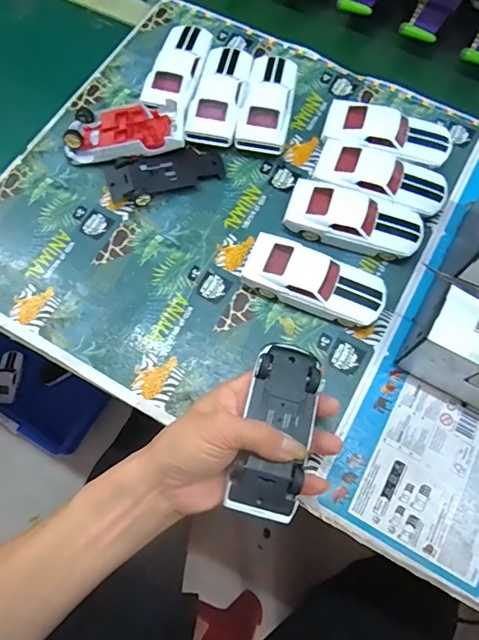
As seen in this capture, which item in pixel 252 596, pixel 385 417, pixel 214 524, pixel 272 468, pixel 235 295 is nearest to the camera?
pixel 272 468

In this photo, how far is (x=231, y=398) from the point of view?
34.9 cm

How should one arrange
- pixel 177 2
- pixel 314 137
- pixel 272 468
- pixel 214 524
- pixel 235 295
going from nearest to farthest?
pixel 272 468 → pixel 235 295 → pixel 314 137 → pixel 177 2 → pixel 214 524

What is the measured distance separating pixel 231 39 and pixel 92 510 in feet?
1.746

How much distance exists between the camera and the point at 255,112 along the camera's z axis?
0.469 metres

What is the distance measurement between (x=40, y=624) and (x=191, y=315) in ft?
0.858

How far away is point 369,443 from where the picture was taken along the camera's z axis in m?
0.384

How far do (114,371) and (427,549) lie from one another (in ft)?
0.982

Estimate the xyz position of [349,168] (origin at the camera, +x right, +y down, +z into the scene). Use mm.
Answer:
(109, -150, 446)

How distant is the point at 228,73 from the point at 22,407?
0.951m

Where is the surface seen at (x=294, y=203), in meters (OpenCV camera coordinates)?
(0.054, -0.114, 0.438)

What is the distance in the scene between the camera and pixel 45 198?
47.1 cm

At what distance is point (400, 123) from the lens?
18.13 inches

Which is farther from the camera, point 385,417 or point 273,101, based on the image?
point 273,101

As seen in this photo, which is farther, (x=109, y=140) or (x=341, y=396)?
(x=109, y=140)

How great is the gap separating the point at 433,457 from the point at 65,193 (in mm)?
440

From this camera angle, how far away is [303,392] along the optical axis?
35.0 cm

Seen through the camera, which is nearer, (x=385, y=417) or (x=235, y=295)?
(x=385, y=417)

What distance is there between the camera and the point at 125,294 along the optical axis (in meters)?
0.430

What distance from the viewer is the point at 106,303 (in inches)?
16.84

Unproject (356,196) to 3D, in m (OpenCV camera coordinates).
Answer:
(0.113, -0.119, 0.430)

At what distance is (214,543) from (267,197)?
952 millimetres

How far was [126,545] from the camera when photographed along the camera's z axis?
0.319m
